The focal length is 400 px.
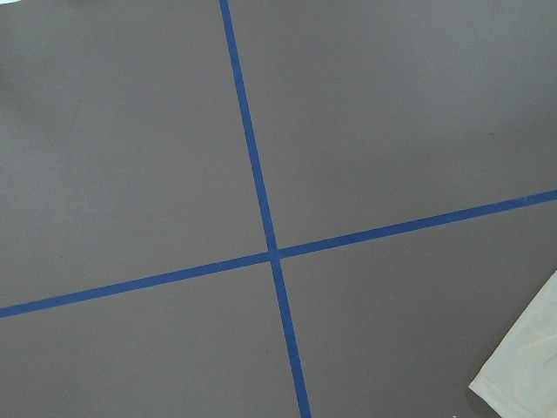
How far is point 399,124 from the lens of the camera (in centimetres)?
44.7

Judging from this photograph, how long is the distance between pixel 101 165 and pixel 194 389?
26.3 centimetres

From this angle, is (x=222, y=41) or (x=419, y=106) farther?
(x=222, y=41)

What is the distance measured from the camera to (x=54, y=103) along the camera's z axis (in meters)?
0.484

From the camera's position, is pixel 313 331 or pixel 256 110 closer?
pixel 313 331

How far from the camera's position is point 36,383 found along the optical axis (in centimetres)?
40.8

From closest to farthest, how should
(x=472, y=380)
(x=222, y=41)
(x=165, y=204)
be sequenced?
(x=472, y=380)
(x=165, y=204)
(x=222, y=41)

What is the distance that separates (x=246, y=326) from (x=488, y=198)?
0.283 metres

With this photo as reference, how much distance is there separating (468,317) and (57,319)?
0.418m

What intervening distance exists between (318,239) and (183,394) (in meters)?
0.202

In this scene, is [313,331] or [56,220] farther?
[56,220]

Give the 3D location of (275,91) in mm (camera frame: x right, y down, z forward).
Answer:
(-4, -138, 467)

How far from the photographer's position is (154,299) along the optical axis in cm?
42.0

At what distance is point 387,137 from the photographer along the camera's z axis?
0.445 m

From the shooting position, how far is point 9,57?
1.655 ft

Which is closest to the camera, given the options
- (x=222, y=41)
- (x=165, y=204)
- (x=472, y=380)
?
(x=472, y=380)

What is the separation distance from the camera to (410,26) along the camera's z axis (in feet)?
1.560

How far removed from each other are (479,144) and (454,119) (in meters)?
0.038

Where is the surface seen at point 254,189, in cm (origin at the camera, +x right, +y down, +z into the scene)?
(-2.7, -2.4, 44.1)

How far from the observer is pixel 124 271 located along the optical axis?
0.429m

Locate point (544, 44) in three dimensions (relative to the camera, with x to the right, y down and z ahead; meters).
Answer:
(0.302, -0.190, 0.458)

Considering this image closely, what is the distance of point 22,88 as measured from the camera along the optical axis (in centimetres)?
49.2

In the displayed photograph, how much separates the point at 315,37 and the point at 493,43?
20.4 cm
